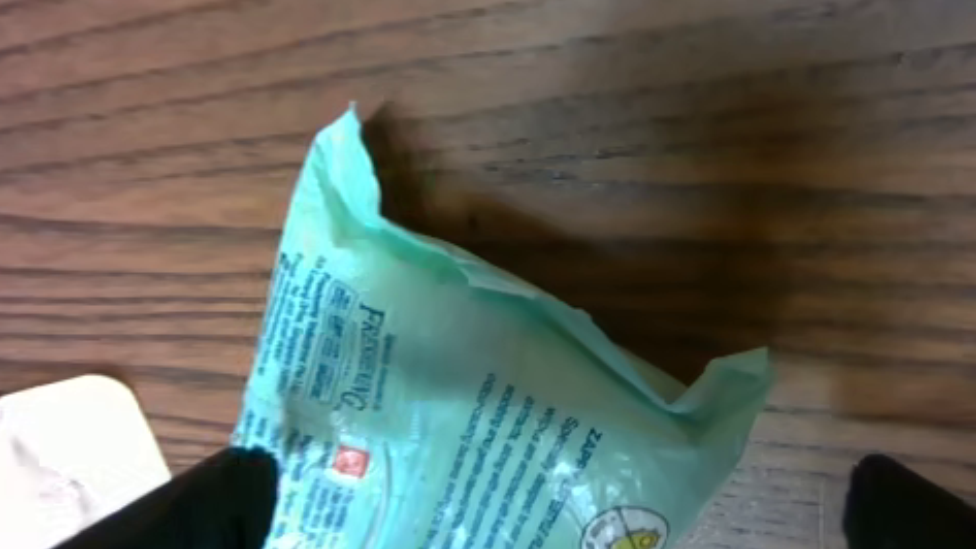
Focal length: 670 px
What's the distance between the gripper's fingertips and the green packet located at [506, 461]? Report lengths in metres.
0.008
